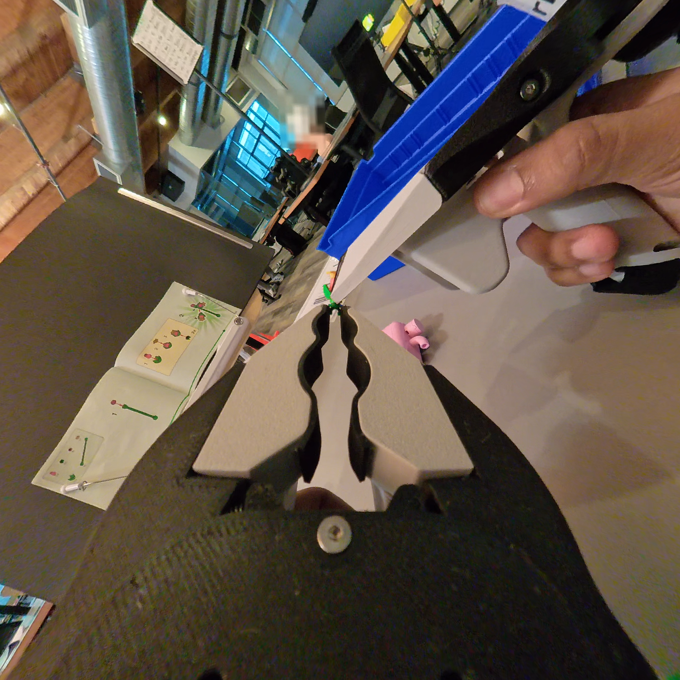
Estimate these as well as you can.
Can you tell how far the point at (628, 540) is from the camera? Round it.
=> Around 5 in.
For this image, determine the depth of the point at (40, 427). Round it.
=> Around 12 in.
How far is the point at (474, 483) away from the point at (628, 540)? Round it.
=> Around 5 in.
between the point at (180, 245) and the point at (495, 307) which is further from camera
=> The point at (180, 245).
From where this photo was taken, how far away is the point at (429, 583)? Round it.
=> Around 2 in.
